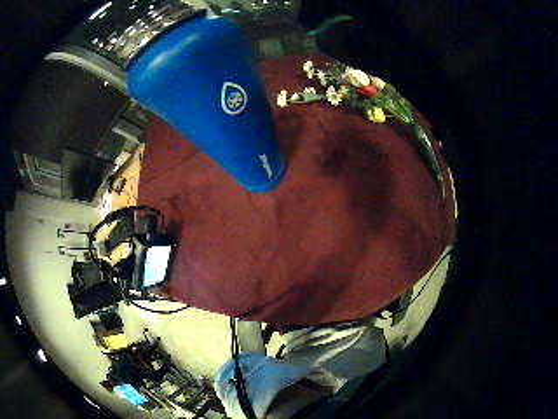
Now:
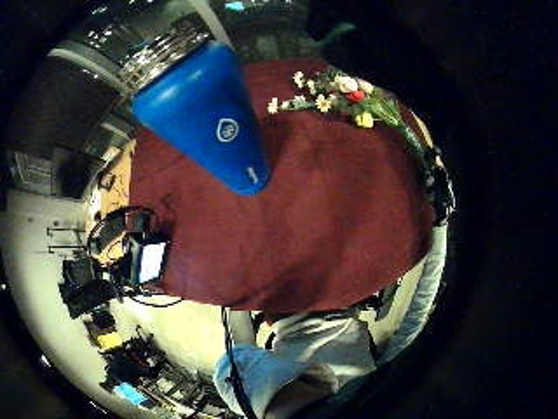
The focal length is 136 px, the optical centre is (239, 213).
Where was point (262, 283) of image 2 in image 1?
[274, 291]
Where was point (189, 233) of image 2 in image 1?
[196, 234]
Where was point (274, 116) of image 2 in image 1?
[284, 109]
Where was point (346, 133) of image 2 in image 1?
[358, 128]
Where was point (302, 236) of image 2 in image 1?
[320, 238]
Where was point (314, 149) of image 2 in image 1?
[328, 143]
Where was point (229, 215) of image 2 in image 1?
[238, 215]
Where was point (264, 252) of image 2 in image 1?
[276, 256]
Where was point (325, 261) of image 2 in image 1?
[344, 265]
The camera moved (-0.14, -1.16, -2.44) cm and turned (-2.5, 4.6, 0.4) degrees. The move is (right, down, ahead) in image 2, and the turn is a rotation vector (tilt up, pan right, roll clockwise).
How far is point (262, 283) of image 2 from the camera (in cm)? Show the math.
Match in image 1: (274, 291)
Lens distortion: too large to triangulate
Depth by eye ≈ 26.3 cm
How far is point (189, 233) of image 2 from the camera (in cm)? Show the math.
Match in image 1: (196, 234)
Lens distortion: small
With the camera's turn undone = (196, 234) rotated by (2.5, -4.6, -0.4) degrees = (184, 229)
Disparity in x = 184 − 189 = -5 px, too small to triangulate
Depth by eye ≈ 34.5 cm
